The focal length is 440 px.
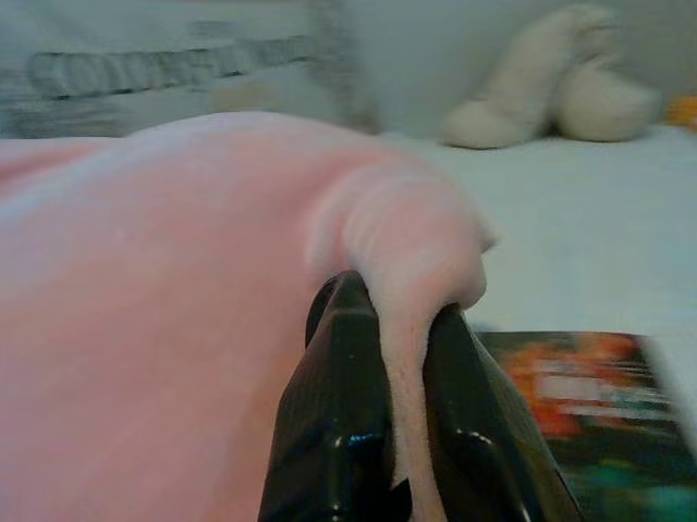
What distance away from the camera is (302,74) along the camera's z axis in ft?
3.36

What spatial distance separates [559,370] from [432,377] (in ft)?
1.11

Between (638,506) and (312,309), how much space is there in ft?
0.91

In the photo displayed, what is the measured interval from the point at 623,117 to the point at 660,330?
700 mm

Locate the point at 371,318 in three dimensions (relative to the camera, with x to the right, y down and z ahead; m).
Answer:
(0.004, 0.009, 0.068)

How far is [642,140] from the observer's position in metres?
0.94

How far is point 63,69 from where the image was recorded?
0.56m

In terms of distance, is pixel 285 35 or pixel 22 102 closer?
pixel 22 102

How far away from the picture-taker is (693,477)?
0.870 ft

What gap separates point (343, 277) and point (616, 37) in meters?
1.16

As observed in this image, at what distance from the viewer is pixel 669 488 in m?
0.26

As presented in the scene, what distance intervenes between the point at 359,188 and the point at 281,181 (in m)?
0.03

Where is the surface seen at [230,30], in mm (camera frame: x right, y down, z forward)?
(-215, -433, 840)

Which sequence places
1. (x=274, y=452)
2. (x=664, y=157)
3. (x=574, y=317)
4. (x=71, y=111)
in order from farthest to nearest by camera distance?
(x=664, y=157) → (x=71, y=111) → (x=574, y=317) → (x=274, y=452)

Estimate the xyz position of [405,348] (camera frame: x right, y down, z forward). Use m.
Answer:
(0.009, 0.013, 0.064)

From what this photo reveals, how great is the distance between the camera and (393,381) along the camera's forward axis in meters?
0.06

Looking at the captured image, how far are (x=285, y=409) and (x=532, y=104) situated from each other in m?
1.11

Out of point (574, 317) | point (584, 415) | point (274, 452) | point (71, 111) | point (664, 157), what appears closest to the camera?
point (274, 452)

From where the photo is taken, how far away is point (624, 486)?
26.5 cm

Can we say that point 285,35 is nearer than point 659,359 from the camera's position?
No

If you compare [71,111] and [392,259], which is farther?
[71,111]

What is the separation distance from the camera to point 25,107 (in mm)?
514

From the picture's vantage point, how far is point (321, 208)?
4.52 inches
